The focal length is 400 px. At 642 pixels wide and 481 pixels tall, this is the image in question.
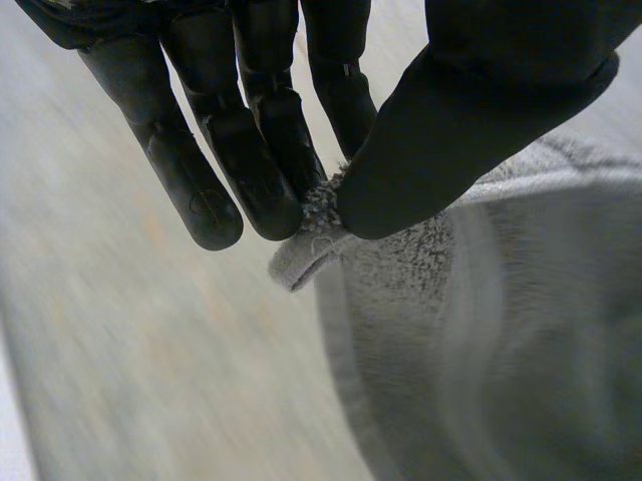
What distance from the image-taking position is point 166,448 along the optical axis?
1.624ft

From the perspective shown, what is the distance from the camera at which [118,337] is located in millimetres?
528

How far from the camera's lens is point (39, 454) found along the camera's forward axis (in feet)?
1.58

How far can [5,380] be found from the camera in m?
0.49

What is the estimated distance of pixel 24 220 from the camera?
560 mm

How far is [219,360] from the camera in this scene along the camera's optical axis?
53.1cm

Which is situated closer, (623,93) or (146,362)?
(146,362)

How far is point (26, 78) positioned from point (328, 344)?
632 mm

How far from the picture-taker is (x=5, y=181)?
574 millimetres

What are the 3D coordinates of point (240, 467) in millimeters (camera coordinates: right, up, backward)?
(-104, -285, -497)

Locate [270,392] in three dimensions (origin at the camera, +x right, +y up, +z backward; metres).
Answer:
(-0.069, -0.199, -0.525)

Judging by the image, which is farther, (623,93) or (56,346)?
(623,93)

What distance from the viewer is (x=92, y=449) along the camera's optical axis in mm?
488

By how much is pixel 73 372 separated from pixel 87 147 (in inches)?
13.03

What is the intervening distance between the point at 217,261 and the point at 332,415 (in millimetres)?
267

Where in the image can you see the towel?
(483,332)

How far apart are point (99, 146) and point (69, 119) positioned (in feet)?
0.23
